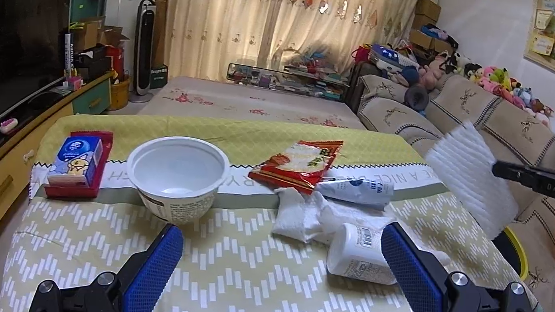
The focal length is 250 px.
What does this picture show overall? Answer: A robot gripper reaches over a cloth-covered table holding containers, a wrapper and crumpled tissue in a cluttered living room, with another gripper holding a white sheet at the right.
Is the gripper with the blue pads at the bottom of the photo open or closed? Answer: Open
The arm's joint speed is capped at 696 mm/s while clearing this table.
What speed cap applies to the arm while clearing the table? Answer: 696 mm/s
Could you tell me the width of the squeezed white-blue tube @ (355, 190) (cm)? Answer: 2.8 cm
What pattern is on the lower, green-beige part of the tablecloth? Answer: White slanted dashes in a woven-like pattern
